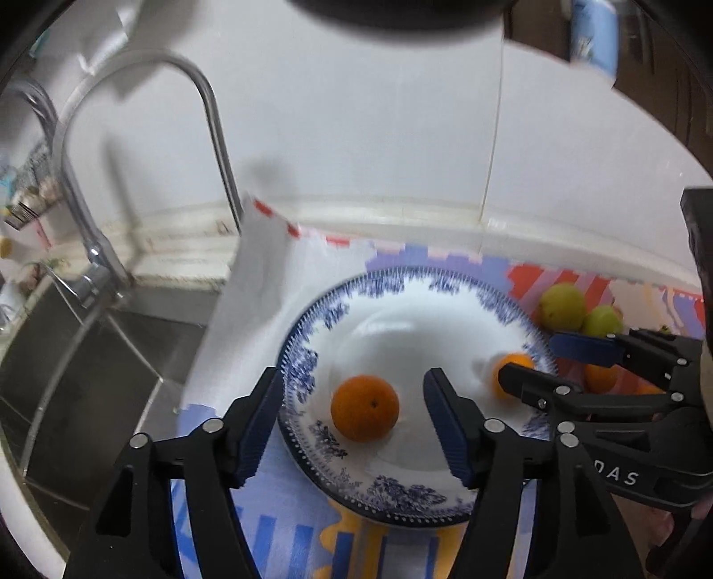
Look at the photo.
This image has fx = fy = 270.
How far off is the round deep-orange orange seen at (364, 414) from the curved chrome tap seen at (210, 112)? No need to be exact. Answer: roughly 221 mm
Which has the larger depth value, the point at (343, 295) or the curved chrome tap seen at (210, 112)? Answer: The more distant is the point at (343, 295).
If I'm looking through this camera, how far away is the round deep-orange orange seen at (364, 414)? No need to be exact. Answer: That's 142 mm.
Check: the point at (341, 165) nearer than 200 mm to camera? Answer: Nope.
